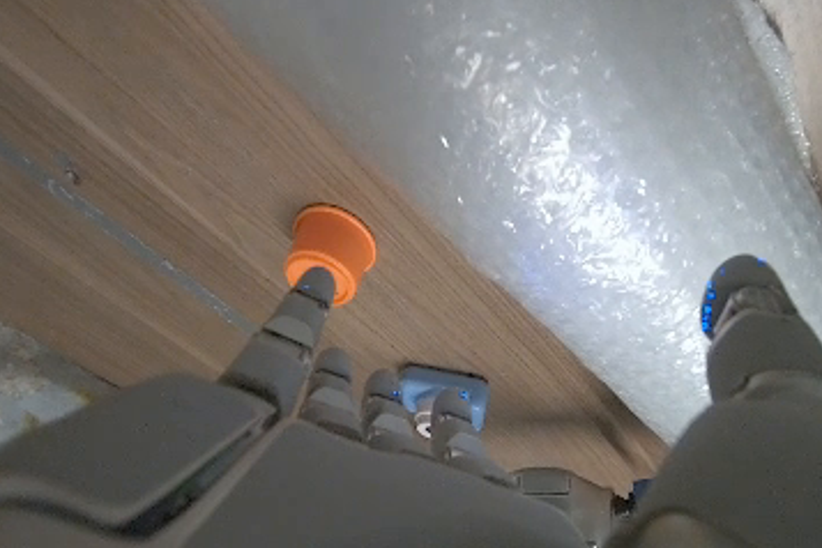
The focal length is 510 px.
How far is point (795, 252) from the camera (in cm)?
19.1
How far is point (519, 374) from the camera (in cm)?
45.5
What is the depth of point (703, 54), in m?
0.15
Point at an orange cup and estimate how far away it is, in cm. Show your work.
Position in the image: (332, 245)
Endpoints: (293, 235), (368, 271)
Apparent size = √((368 − 293)² + (271 − 235)²) = 83 px
True size ≈ 5.2 cm
Depth = focal length × true size / apparent size = 510 × 5.2 / 83 = 32.0 cm
